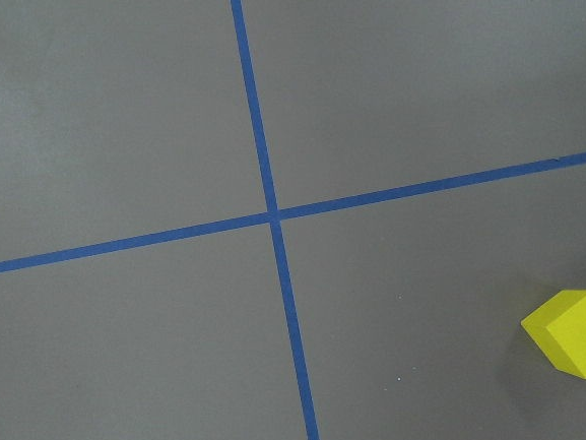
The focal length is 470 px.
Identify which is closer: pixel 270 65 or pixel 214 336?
pixel 214 336

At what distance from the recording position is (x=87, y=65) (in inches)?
18.45

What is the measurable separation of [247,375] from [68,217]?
0.749ft

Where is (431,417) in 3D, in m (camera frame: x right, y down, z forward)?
(0.122, 0.174, 0.420)

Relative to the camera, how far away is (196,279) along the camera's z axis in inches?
17.35

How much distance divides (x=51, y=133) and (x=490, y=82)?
1.408ft

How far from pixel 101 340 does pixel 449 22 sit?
0.45m

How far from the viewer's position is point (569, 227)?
0.43 meters

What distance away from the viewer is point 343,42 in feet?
1.52

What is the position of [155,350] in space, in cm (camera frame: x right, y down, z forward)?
(-12.7, 12.1, 43.4)

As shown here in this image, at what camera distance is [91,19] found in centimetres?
47.4

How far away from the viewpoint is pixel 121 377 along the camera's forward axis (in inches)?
17.00

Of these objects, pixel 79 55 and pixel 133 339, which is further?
pixel 79 55

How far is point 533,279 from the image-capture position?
431 millimetres

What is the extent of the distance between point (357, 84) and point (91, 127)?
264 millimetres

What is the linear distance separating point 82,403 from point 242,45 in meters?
0.37

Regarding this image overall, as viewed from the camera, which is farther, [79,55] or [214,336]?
[79,55]

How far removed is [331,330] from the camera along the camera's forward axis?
16.98 inches

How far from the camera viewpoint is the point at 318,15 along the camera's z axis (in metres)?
0.47

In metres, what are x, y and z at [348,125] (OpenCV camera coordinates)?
(0.053, -0.090, 0.453)

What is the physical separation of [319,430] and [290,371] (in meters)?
0.06
